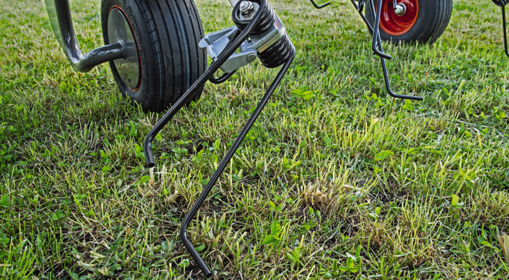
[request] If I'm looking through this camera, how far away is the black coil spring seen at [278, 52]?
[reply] 0.646m.
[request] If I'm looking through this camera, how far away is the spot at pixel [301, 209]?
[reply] 0.744m.
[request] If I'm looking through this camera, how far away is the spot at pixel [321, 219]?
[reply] 0.724m.
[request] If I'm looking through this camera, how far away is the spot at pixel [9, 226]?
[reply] 0.665m.
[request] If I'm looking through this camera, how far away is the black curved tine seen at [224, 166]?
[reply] 0.545m.
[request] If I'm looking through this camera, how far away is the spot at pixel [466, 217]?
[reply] 0.718m.
